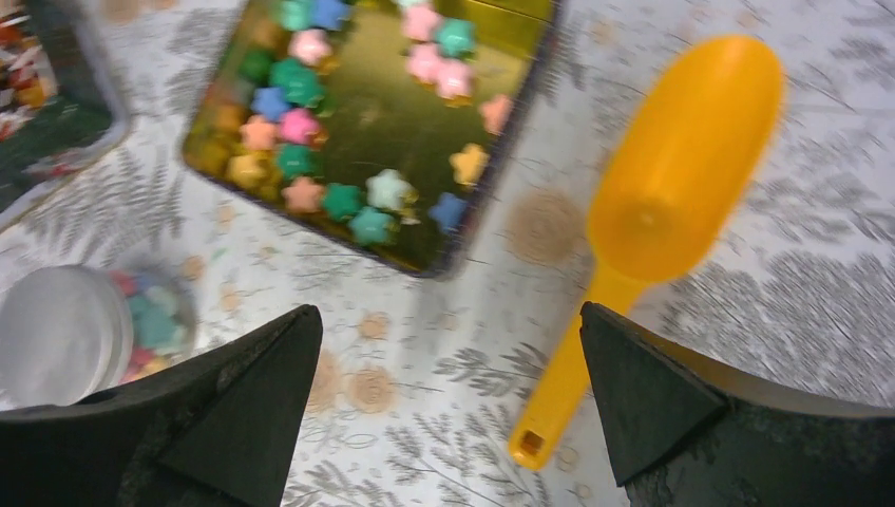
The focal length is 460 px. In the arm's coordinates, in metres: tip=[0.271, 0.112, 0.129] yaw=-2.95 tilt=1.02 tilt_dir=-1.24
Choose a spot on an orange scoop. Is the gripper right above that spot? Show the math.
Orange scoop: pixel (675, 169)
Going straight down, the gripper lands at: (497, 315)
Error right in the image ≈ 0.093 m
Error up in the image ≈ 0.070 m
Image right, in the arm's axes = (cos(yaw), sin(yaw)) = (cos(-2.95), sin(-2.95)) = (-0.982, -0.190)
Image up, in the arm's axes = (-sin(yaw), cos(yaw)) = (0.190, -0.982)
Move = error right * image right + error up * image up = 0.093 * (-0.982, -0.190) + 0.070 * (0.190, -0.982) = (-0.078, -0.086) m
New position = tip + move = (0.271, 0.112) + (-0.078, -0.086) = (0.193, 0.026) m
Length of the move = sqrt((-0.078)^2 + (-0.086)^2) = 0.116 m
Lined up (within 0.02 m)? 0.116 >= 0.02, so no
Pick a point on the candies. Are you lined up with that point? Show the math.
Candies: pixel (292, 161)
Going straight down, the gripper lands at: (497, 315)
Error right in the image ≈ -0.125 m
Error up in the image ≈ 0.097 m
Image right, in the arm's axes = (cos(yaw), sin(yaw)) = (cos(-2.95), sin(-2.95)) = (-0.982, -0.190)
Image up, in the arm's axes = (-sin(yaw), cos(yaw)) = (0.190, -0.982)
Move = error right * image right + error up * image up = -0.125 * (-0.982, -0.190) + 0.097 * (0.190, -0.982) = (0.141, -0.072) m
New position = tip + move = (0.271, 0.112) + (0.141, -0.072) = (0.412, 0.040) m
Length of the move = sqrt(0.141^2 + (-0.072)^2) = 0.158 m
Lined up (within 0.02 m)? 0.158 >= 0.02, so no
